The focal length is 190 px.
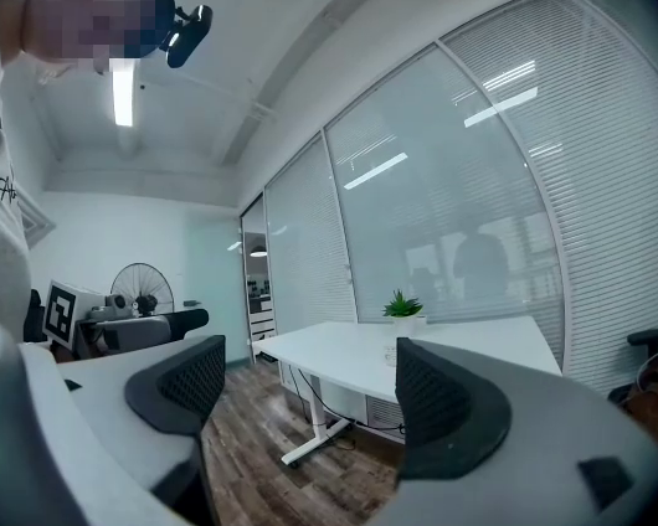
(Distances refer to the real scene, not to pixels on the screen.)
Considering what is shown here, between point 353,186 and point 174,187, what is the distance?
8.579 ft

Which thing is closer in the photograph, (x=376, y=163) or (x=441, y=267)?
(x=441, y=267)

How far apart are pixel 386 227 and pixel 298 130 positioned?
1.368 m

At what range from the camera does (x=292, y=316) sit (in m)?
1.685

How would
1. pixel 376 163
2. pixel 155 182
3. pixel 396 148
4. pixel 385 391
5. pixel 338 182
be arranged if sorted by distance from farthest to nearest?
pixel 155 182
pixel 338 182
pixel 376 163
pixel 396 148
pixel 385 391

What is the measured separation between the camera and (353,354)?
67.9cm

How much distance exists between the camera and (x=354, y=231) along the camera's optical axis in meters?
1.210

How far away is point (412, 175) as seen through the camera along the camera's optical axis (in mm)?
922

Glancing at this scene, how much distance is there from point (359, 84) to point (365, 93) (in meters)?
0.126

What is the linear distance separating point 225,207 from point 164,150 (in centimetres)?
141.0

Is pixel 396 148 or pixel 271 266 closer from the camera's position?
pixel 396 148

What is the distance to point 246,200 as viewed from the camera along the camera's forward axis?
2.438 metres

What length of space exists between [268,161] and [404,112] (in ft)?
5.397

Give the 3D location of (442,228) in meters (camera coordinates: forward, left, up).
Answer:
(0.842, -0.550, 0.156)

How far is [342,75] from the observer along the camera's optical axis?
1173mm

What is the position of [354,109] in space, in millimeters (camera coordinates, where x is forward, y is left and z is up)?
(1145, -217, 1125)

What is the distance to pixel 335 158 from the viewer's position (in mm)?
1296

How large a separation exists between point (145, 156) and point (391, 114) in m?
3.273

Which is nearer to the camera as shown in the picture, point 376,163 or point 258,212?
point 376,163

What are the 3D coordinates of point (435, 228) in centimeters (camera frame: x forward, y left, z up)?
(86.9, -52.5, 16.0)

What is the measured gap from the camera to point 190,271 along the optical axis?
209.5cm

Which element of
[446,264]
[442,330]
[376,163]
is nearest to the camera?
[442,330]

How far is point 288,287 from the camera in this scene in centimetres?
172.3
